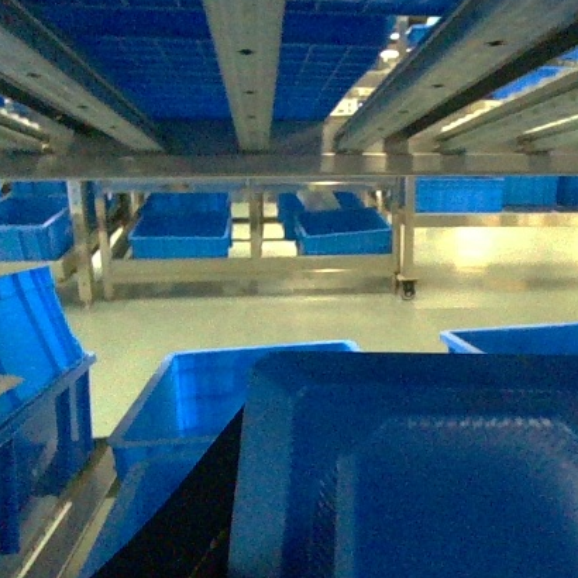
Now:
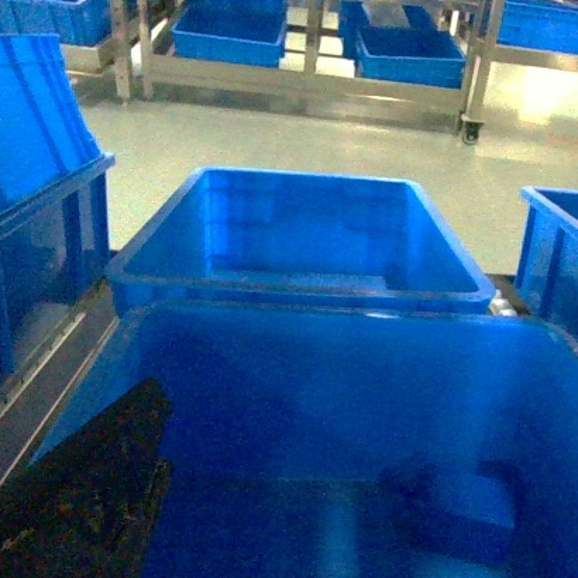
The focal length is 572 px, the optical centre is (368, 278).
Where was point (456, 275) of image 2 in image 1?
hidden
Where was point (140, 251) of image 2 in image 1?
[133, 423]
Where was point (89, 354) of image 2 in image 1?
[85, 527]
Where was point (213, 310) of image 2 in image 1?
[196, 457]
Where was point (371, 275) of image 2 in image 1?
hidden
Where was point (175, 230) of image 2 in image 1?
[155, 407]
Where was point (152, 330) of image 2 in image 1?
[150, 479]
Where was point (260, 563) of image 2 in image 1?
out of view
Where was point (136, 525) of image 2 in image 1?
on the gripper
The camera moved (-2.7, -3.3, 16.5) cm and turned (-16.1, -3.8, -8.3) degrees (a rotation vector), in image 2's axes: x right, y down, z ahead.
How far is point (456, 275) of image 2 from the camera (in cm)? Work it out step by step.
Same point in image 1: hidden, so can't triangulate
Depth by eye ≈ 56.3 cm
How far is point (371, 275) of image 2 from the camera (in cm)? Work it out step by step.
Same point in image 1: hidden, so can't triangulate
Depth by eye ≈ 89.7 cm
